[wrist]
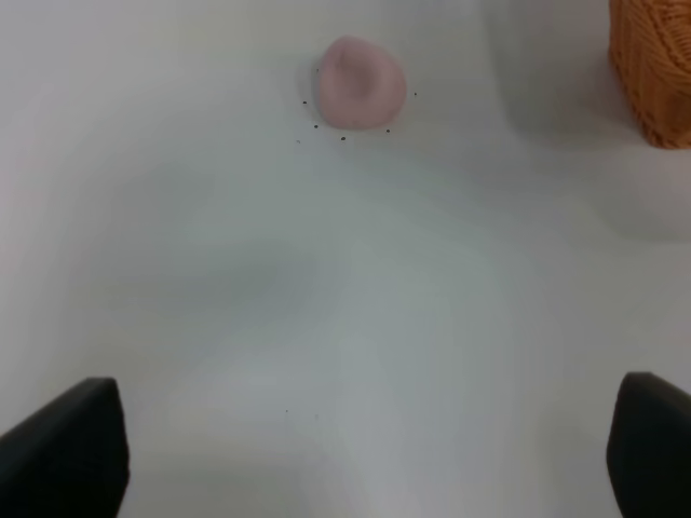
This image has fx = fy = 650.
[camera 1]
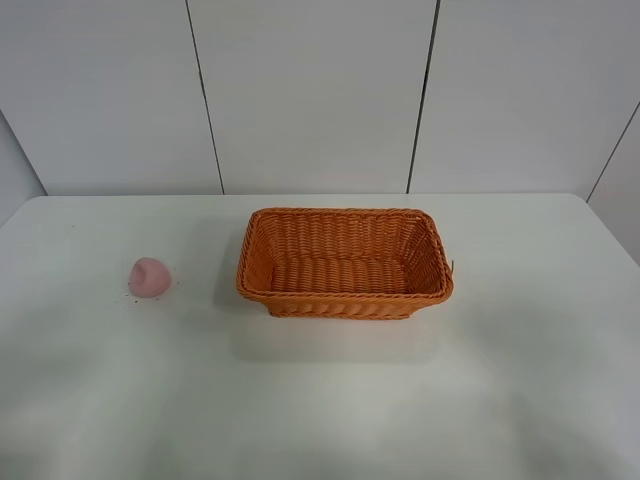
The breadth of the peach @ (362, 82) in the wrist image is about 2.7 inches.
